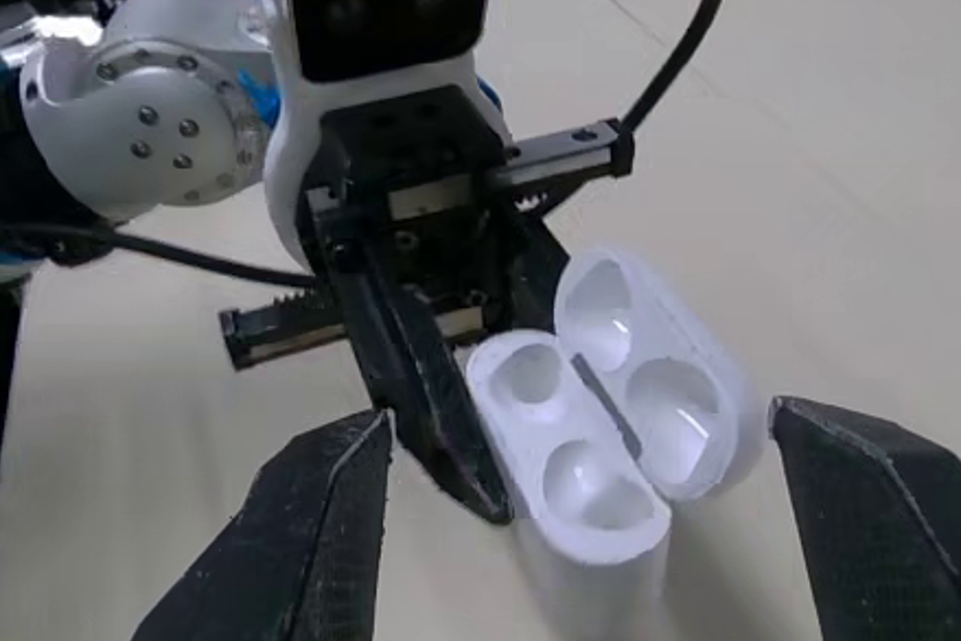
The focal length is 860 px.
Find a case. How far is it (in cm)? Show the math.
Location: (611, 423)
Edges: (515, 520), (712, 337)
Size in pixels = √((712 − 515)² + (520 − 337)²) = 269 px
True size ≈ 4.0 cm
Distance from the camera = focal length × true size ÷ size in pixels = 860 × 4.0 ÷ 269 = 12.8 cm
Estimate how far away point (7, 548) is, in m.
0.309
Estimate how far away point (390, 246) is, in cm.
19.0
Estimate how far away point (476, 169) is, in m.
0.193
